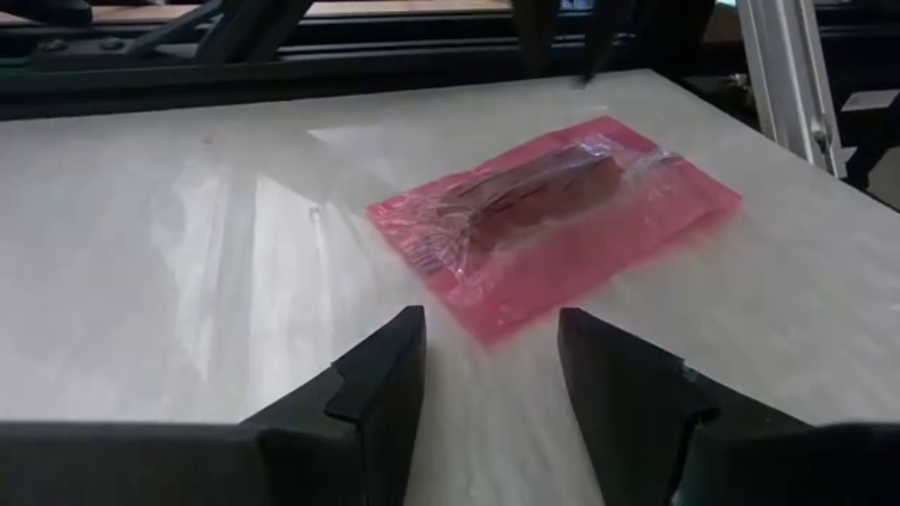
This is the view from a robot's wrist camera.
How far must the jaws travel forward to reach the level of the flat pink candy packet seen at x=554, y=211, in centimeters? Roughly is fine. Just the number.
6
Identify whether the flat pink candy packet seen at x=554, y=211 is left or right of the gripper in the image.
right
